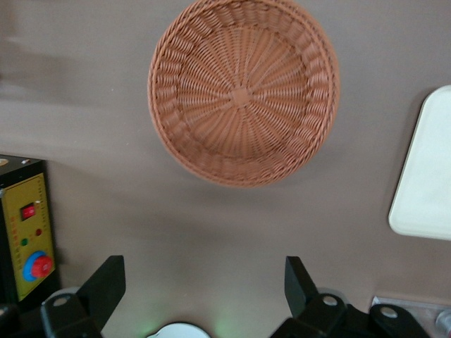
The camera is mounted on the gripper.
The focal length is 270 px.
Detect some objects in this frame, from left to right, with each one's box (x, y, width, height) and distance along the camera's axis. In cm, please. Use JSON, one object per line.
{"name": "black yellow control box", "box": [0, 155, 60, 156], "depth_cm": 52.3}
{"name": "brown wicker basket", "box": [148, 0, 192, 187], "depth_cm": 45.8}
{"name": "white plastic tray", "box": [389, 86, 62, 154], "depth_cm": 49.9}

